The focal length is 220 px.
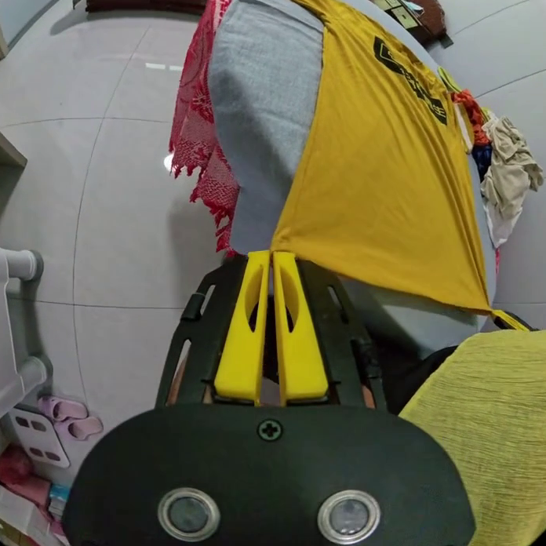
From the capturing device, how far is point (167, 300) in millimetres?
869

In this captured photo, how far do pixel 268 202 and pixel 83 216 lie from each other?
935mm

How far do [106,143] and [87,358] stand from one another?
3.176ft

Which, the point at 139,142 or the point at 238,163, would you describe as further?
the point at 139,142

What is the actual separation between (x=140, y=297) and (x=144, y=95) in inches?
39.81

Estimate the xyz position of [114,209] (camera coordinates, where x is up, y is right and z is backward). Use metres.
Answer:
(0.258, -0.670, -0.771)

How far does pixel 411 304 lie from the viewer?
0.891 feet

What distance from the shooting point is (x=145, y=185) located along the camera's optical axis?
2.698 ft

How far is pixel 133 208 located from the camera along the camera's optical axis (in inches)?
31.71

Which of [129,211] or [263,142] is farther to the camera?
[129,211]

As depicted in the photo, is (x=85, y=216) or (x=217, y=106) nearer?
(x=217, y=106)

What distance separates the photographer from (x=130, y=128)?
2.540 ft

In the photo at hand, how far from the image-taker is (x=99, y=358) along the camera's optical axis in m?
0.73

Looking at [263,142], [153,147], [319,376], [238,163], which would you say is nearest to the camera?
[319,376]

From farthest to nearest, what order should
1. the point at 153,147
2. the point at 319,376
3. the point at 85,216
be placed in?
the point at 153,147 → the point at 85,216 → the point at 319,376

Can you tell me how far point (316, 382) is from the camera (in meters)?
0.07

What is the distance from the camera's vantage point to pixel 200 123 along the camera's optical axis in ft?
0.92

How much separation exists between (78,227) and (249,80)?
0.95 metres

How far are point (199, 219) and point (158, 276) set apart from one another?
30.4 cm

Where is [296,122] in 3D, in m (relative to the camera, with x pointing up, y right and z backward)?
(0.158, 0.025, -0.201)

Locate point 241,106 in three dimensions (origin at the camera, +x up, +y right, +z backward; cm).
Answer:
(16.9, -3.2, -18.5)

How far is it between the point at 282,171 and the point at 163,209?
0.83 metres

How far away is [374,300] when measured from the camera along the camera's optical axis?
0.25m
